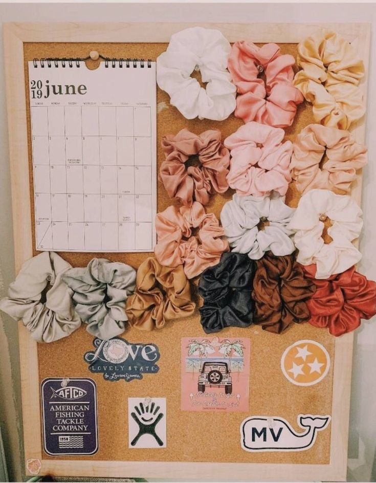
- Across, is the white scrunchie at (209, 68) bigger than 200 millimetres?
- no
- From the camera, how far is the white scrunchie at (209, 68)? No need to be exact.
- approx. 81 centimetres
